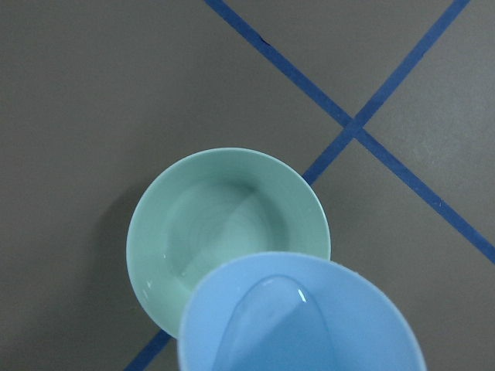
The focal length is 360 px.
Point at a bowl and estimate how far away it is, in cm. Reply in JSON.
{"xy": [222, 205], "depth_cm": 25.2}
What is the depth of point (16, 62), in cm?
25.5
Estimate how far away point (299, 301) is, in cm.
16.6
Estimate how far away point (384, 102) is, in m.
0.273
